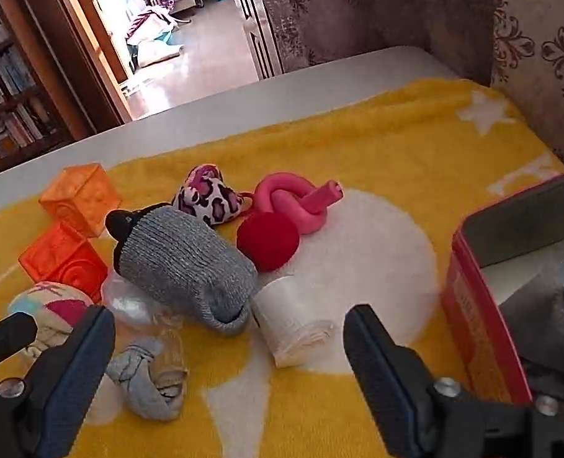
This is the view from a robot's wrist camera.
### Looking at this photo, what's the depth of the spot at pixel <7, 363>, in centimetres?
Approximately 24.2 cm.

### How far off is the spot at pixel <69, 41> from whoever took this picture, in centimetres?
Approximately 132.1 cm.

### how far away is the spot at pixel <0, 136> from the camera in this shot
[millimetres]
Approximately 1372 mm.

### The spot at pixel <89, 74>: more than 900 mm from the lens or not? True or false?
True.

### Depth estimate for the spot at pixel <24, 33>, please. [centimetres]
Approximately 113.2 cm.

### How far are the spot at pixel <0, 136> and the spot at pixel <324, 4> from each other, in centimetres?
Approximately 162.3 cm.

